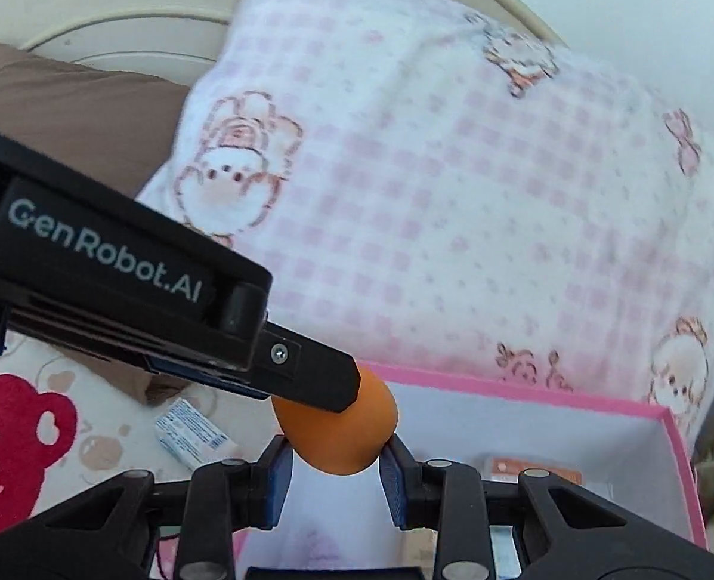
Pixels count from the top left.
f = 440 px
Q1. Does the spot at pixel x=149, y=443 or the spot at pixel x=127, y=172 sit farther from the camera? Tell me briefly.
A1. The spot at pixel x=127, y=172 is more distant.

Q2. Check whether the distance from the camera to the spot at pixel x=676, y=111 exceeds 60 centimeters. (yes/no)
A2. No.

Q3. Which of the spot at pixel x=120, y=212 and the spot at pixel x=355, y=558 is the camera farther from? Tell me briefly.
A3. The spot at pixel x=355, y=558, I'd say.

